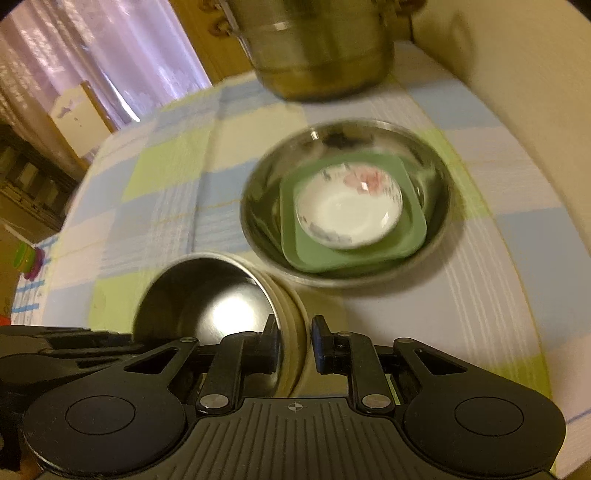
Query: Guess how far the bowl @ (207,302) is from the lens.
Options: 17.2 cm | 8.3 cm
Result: 17.2 cm
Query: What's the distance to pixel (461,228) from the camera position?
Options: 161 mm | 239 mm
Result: 239 mm
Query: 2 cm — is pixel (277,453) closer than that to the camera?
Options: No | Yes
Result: No
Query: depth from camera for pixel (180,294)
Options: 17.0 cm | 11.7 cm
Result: 17.0 cm
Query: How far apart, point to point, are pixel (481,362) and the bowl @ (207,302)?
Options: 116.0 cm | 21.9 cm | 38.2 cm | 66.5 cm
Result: 21.9 cm
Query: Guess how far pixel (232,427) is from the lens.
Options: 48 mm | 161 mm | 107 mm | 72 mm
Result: 48 mm
